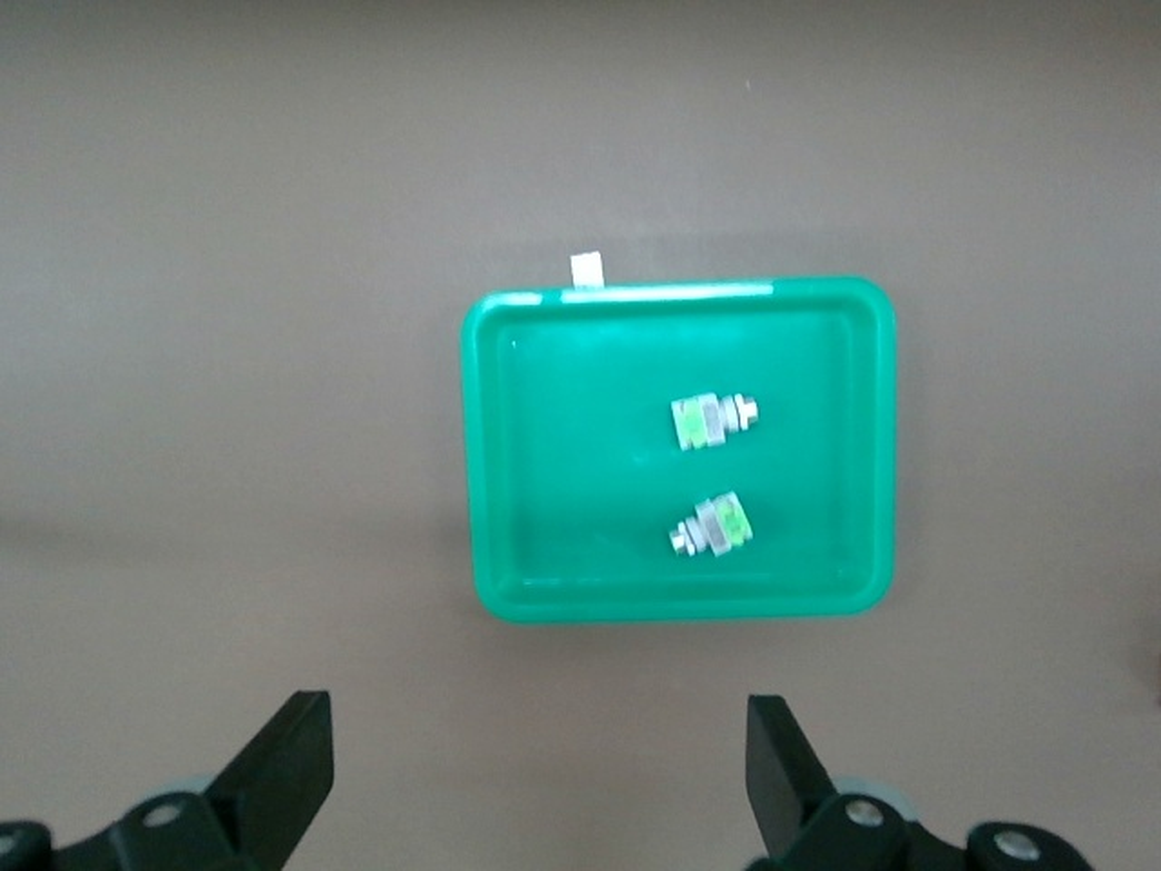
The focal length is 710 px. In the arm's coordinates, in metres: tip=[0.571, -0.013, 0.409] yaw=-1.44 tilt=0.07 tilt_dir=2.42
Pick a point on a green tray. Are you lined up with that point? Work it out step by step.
Green tray: at (583, 481)
Spot straight below the gripper: (599, 452)
Error right in the image ≈ -0.013 m
Error up in the image ≈ -0.024 m
Image right, in the arm's axes = (cos(yaw), sin(yaw)) = (cos(-1.44), sin(-1.44)) = (0.130, -0.991)
Image up, in the arm's axes = (-sin(yaw), cos(yaw)) = (0.991, 0.130)
Move = error right × image right + error up × image up = -0.013 × (0.130, -0.991) + (-0.024) × (0.991, 0.130) = (-0.025, 0.010) m
New position = tip + move = (0.571, -0.013) + (-0.025, 0.010) = (0.546, -0.003) m
Length of the move = √((-0.025)² + 0.010²) = 0.027 m
Lined up (within 0.02 m)? 0.027 ≥ 0.02, so no
